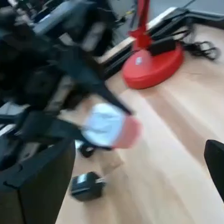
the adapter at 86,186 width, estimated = 0.05 metres.
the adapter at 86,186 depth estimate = 0.29 metres.
